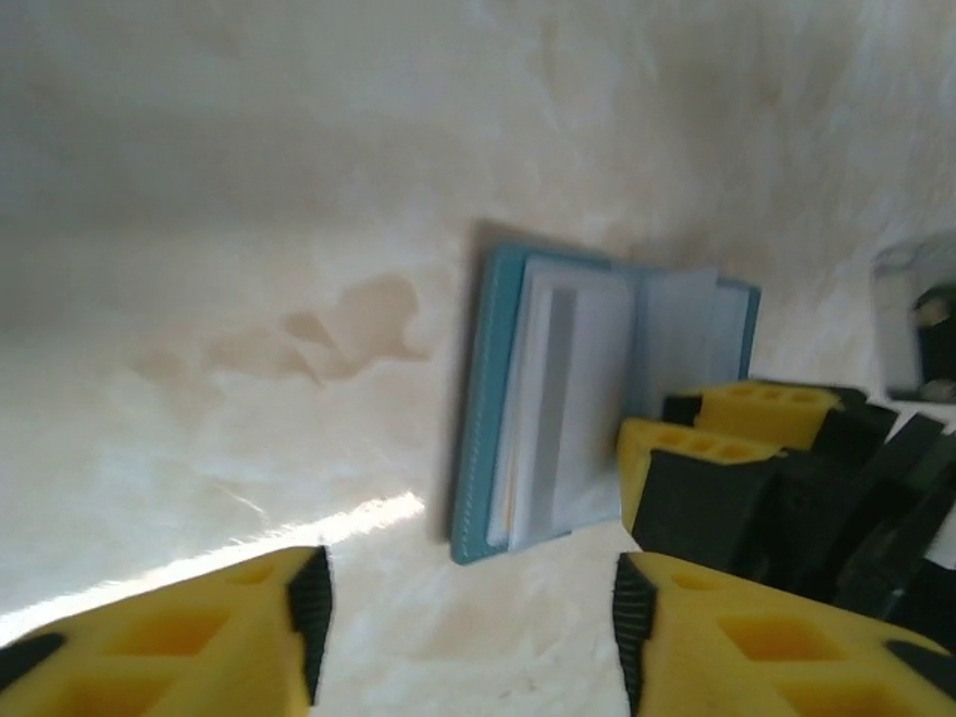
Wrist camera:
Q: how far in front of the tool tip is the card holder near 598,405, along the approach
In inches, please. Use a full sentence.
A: In the gripper's forward direction, the gap from the tips to the card holder near 598,405 measures 4.7 inches.
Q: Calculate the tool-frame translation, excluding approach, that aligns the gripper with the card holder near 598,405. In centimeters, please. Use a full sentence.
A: Aligning the claw with the card holder near 598,405 in the gripper's own frame takes 4.6 centimeters to the right and 3.7 centimeters down.
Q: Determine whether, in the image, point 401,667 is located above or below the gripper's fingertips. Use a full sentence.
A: Point 401,667 appears below the gripper's fingertips in the image.
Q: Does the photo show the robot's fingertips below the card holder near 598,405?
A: Yes.
